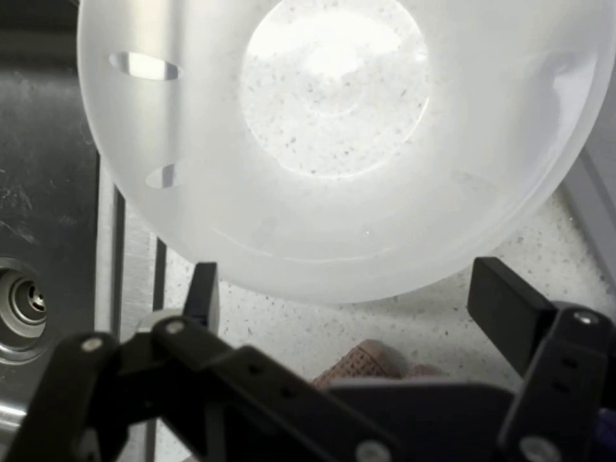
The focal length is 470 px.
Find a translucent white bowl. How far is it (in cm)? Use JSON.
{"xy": [336, 135], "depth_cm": 26.5}
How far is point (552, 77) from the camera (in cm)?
18.1
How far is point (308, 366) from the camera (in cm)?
28.8
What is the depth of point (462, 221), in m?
0.19
